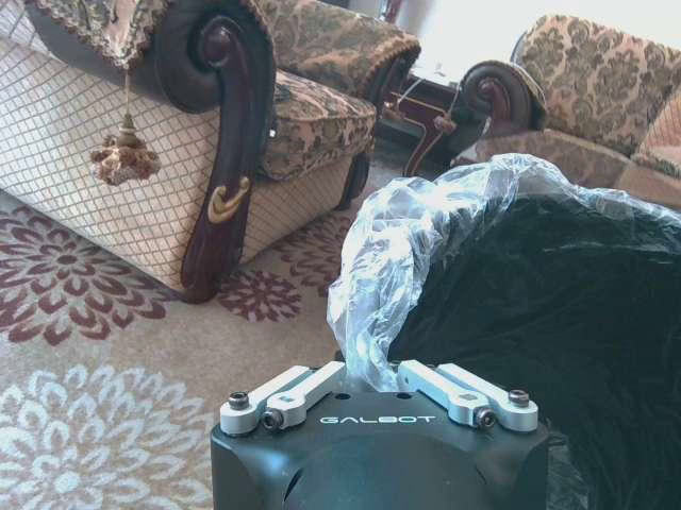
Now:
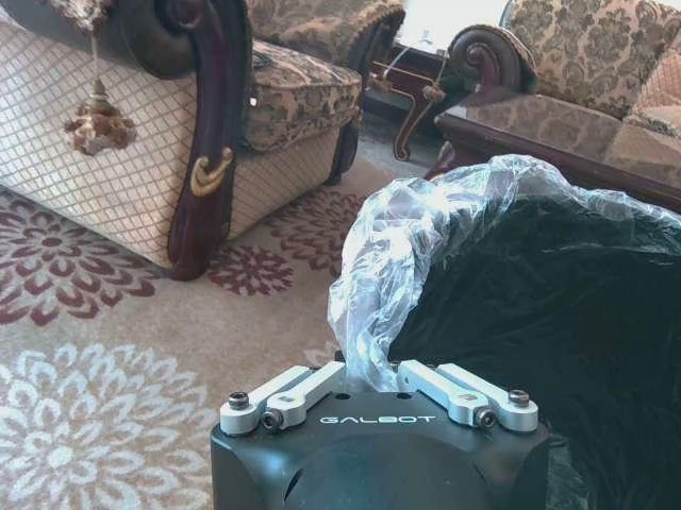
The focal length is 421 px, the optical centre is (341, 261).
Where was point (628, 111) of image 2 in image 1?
[636, 148]
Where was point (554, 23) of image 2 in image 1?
[565, 61]
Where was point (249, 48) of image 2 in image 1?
[272, 83]
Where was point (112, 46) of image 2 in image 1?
[144, 83]
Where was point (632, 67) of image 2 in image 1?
[640, 106]
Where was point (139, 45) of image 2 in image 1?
[170, 82]
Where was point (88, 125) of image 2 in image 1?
[115, 157]
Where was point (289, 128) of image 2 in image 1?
[305, 158]
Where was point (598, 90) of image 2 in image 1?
[606, 127]
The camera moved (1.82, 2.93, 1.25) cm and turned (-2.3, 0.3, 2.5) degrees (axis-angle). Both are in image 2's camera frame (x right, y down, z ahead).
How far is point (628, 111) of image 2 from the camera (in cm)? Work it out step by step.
In image 1: (636, 148)
Lens distortion: small
Without the rotation = (636, 148) rotated by (2.3, -0.3, -2.5) degrees = (631, 117)
Shift in y = 117 - 111 = 6 px, too small to triangulate
Depth ≈ 198.8 cm
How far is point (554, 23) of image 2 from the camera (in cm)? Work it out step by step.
In image 1: (565, 61)
Lens distortion: small
Without the rotation = (565, 61) rotated by (2.3, -0.3, -2.5) degrees = (557, 31)
Shift in y = 31 - 23 = 8 px, too small to triangulate
Depth ≈ 202.4 cm
